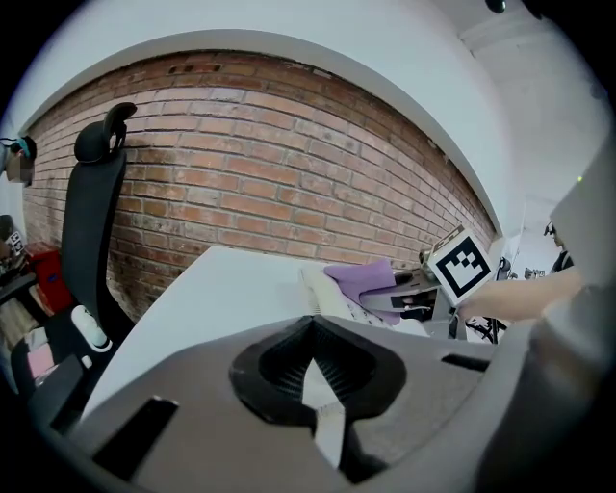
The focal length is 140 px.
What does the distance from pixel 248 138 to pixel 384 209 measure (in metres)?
0.575

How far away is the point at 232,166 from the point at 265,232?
242 mm

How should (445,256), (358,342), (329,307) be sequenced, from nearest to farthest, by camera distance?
(358,342)
(445,256)
(329,307)

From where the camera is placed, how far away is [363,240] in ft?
1.938

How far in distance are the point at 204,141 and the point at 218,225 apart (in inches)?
11.15

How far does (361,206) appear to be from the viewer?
0.540m

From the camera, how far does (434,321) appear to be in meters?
0.140

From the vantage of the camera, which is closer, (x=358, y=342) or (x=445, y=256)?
(x=358, y=342)

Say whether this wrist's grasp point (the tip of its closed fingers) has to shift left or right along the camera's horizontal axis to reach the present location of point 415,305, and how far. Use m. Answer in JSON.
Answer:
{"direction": "right", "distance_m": 0.140}

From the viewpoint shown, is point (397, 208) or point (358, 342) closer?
point (358, 342)

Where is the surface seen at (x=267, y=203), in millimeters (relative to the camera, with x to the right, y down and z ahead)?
(-138, -137, 456)

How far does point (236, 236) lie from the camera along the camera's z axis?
46.3 cm

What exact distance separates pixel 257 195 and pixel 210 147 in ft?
0.735

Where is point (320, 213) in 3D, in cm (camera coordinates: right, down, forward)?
(4.2, -11.5, 51.0)

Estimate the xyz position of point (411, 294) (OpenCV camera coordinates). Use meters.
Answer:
(0.134, 0.064, 0.163)

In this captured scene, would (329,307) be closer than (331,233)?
Yes

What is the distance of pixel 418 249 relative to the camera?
2.321 ft

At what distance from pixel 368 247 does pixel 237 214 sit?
533mm

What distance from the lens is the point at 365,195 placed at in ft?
1.738

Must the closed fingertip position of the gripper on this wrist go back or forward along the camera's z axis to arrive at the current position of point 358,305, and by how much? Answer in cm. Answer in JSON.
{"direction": "forward", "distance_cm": 13.0}

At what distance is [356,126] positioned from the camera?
435mm

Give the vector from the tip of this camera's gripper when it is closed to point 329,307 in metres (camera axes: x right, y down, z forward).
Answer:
(0.021, 0.036, 0.088)

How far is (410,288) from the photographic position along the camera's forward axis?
0.560 ft

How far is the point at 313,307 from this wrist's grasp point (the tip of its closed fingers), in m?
0.113

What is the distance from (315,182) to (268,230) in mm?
230

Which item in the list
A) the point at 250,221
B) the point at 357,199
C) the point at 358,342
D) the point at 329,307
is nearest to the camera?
the point at 358,342

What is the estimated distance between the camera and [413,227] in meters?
0.647
